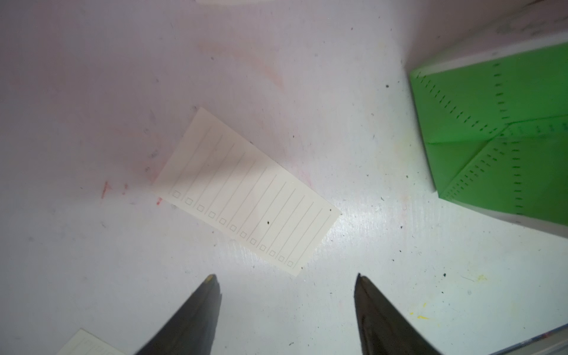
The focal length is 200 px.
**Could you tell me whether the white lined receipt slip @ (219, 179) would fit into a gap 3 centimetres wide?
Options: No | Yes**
No

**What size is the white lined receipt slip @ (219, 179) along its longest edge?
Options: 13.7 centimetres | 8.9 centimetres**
13.7 centimetres

